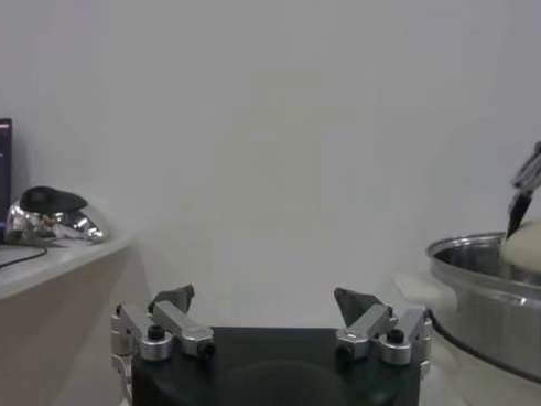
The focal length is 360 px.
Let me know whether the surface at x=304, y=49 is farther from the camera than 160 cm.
No
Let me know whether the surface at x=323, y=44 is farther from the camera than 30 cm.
Yes
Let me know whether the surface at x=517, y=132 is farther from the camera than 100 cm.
No
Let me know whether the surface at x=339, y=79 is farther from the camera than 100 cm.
No
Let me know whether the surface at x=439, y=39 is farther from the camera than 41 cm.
Yes
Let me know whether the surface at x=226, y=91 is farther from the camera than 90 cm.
No
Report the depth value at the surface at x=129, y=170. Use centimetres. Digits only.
73.9
